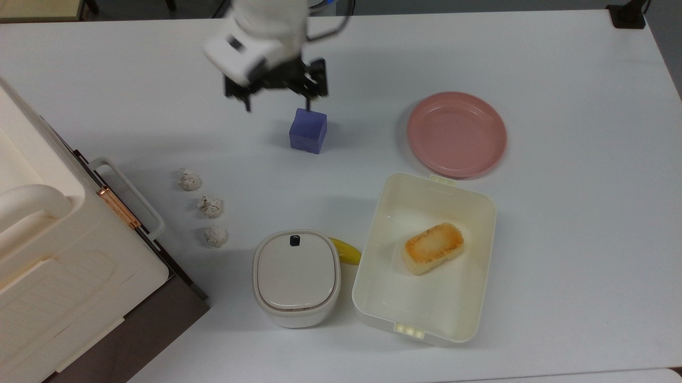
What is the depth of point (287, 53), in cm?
58.1
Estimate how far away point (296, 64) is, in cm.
62.9
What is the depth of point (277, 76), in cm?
62.8
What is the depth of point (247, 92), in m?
0.691
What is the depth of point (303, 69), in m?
0.670
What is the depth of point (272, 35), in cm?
54.3
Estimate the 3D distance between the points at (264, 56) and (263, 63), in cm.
1.1
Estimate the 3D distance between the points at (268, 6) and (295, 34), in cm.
6.3
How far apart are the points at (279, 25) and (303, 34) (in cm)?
5.1
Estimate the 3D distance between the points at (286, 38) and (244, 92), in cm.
16.9
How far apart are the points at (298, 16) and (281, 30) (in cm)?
2.5
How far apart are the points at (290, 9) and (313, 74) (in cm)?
16.2
